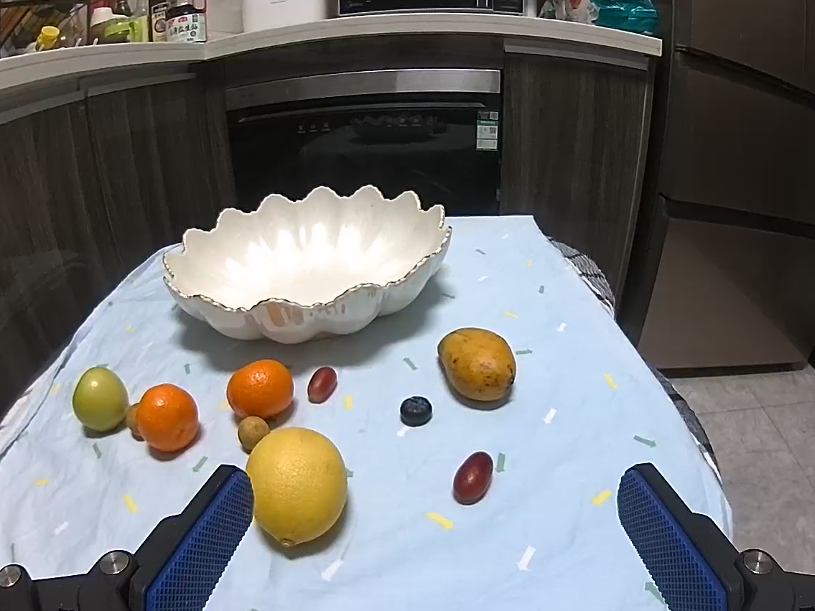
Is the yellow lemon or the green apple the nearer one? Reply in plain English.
It looks like the yellow lemon is nearer.
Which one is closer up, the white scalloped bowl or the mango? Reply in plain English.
Pretty sure it's the mango.
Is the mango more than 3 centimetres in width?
Yes.
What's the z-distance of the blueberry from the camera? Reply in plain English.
Its depth is about 28.5 centimetres.
